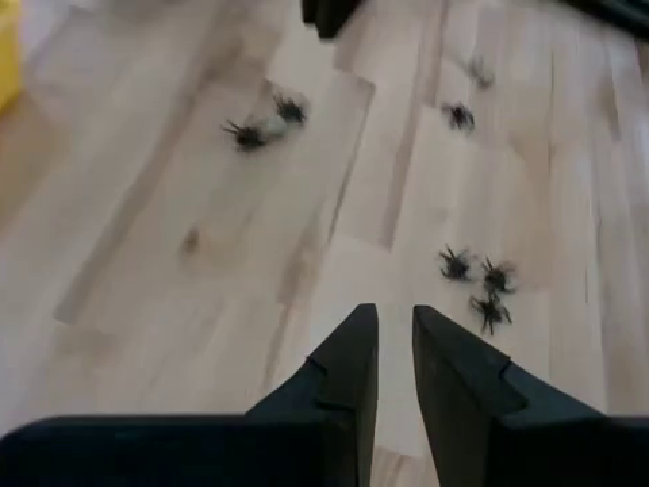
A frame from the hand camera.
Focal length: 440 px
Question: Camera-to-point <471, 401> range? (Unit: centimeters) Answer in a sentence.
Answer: The scene depth at point <471, 401> is 6.5 centimeters.

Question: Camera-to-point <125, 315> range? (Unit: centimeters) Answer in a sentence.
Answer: The scene depth at point <125, 315> is 24.9 centimeters.

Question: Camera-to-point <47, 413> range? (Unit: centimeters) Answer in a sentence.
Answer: The scene depth at point <47, 413> is 22.1 centimeters.

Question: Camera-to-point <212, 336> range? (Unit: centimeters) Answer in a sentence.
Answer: The scene depth at point <212, 336> is 25.5 centimeters.

